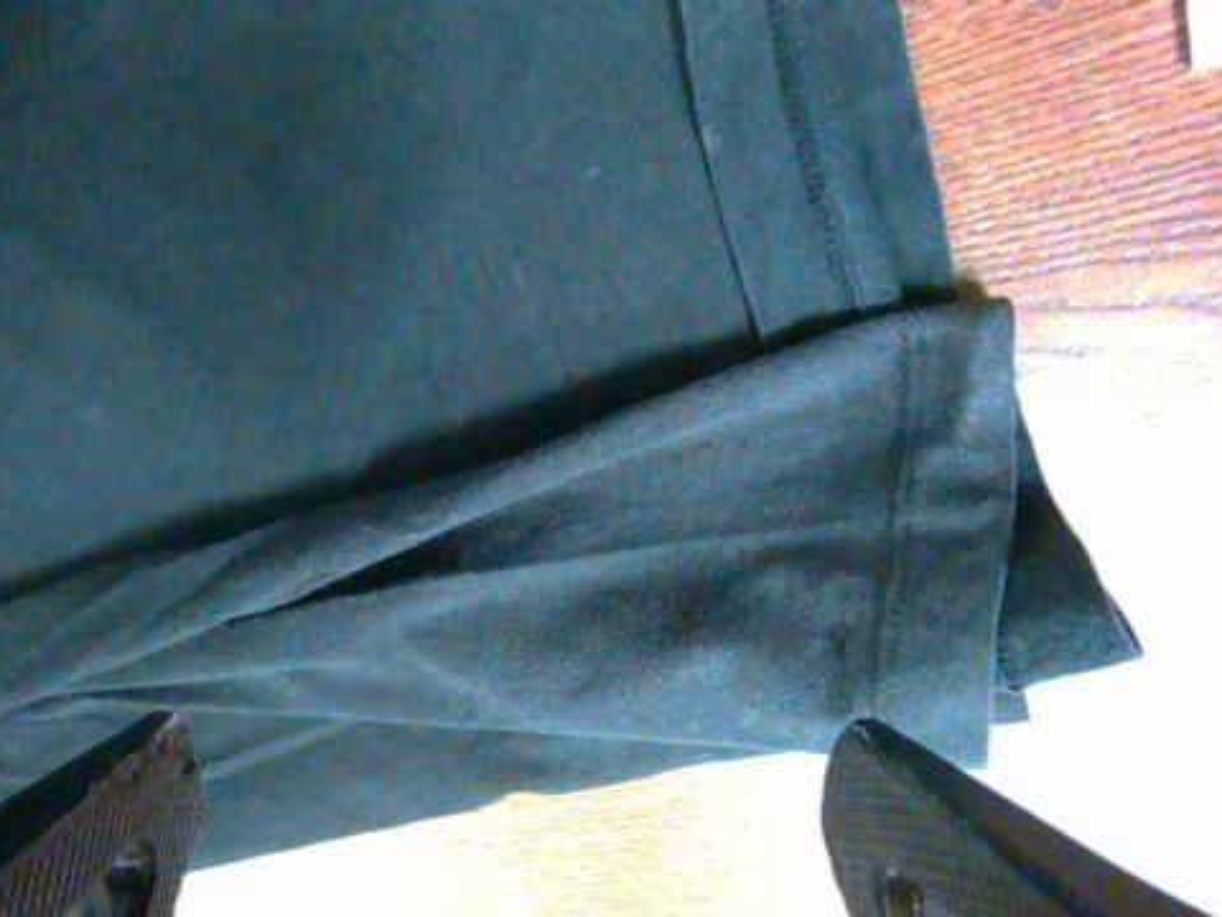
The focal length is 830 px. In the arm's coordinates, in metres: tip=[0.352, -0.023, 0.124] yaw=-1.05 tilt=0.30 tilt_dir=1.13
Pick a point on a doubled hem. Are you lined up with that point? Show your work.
Doubled hem: at (927, 538)
Going straight down, the gripper lands at: (600, 497)
Offset right in the image ≈ 0.082 m
Offset up in the image ≈ -0.006 m
Image right, in the arm's axes = (cos(yaw), sin(yaw)) = (cos(-1.05), sin(-1.05)) = (0.498, -0.867)
Image up, in the arm's axes = (-sin(yaw), cos(yaw)) = (0.867, 0.498)
Move = offset right · image right + offset up · image up = 0.082 · (0.498, -0.867) + (-0.006) · (0.867, 0.498) = (0.036, -0.074) m
Goal = tip + move = (0.352, -0.023) + (0.036, -0.074) = (0.388, -0.097) m
Length of the move = √(0.036² + (-0.074)²) = 0.082 m
Lined up (within 0.02 m)? 0.082 ≥ 0.02, so no
